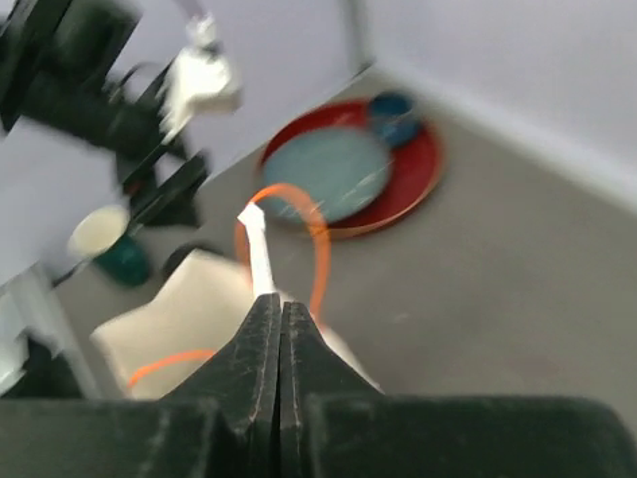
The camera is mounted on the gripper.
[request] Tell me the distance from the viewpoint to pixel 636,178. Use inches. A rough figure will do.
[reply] approx. 28 inches
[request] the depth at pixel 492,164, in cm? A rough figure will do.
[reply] approx. 80 centimetres
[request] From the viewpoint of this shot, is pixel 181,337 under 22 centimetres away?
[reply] no
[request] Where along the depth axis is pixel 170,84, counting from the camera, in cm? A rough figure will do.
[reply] approx. 44 centimetres
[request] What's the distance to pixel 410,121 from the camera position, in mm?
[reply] approx. 835 millimetres
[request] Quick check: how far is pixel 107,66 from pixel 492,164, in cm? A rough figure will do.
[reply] approx. 59 centimetres
